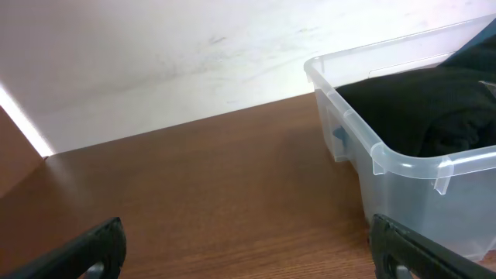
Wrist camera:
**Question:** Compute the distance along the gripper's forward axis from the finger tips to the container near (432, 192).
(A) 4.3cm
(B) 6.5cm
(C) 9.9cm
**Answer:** (B) 6.5cm

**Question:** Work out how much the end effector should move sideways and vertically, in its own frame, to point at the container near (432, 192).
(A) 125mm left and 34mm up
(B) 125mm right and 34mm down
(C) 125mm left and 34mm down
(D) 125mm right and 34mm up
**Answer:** (B) 125mm right and 34mm down

